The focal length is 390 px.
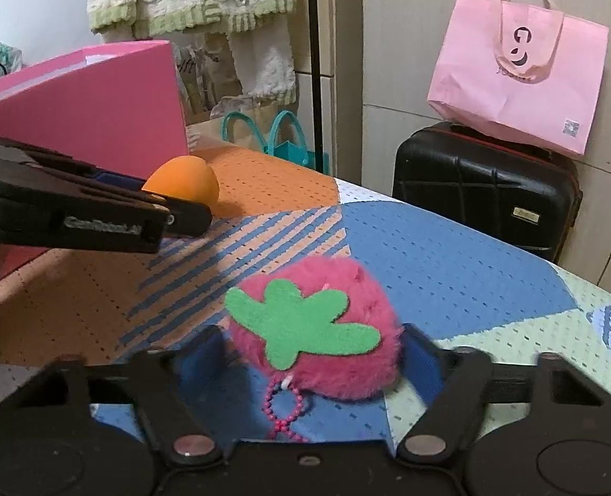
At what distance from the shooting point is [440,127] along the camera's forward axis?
750 millimetres

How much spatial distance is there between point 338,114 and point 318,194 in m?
0.976

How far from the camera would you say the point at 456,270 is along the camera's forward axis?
203 millimetres

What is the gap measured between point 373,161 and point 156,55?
83.6 centimetres

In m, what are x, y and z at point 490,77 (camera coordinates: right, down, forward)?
(0.336, -0.311, 0.607)

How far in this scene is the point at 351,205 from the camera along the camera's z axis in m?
0.259

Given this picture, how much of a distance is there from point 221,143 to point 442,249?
9.24 inches

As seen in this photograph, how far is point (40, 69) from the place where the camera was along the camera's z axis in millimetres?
320

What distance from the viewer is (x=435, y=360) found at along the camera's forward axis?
0.099 metres

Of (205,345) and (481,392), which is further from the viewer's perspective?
(205,345)

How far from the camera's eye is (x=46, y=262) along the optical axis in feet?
0.720

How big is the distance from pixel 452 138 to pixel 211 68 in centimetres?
99.0

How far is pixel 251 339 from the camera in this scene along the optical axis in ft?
0.419

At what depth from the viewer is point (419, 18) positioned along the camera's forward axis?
28.93 inches

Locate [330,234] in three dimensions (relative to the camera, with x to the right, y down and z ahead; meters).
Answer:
(0.015, -0.008, 0.233)

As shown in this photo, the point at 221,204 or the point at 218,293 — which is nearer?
the point at 218,293

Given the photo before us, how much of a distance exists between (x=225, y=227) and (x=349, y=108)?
103.3cm

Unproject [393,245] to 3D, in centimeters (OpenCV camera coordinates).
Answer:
(5.1, -0.1, 22.3)

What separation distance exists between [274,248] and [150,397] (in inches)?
6.16

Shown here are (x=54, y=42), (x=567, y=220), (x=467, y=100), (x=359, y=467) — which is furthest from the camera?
(x=54, y=42)

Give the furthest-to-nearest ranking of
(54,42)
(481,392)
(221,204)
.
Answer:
1. (54,42)
2. (221,204)
3. (481,392)

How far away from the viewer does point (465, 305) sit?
18.1 cm
